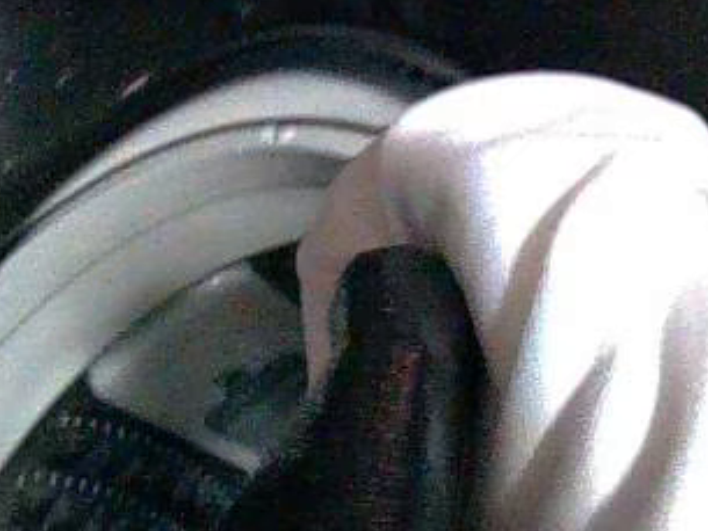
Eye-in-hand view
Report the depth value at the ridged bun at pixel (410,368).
not in this picture
Camera distance of the white garment at pixel (595,355)?
approximately 6.9 cm
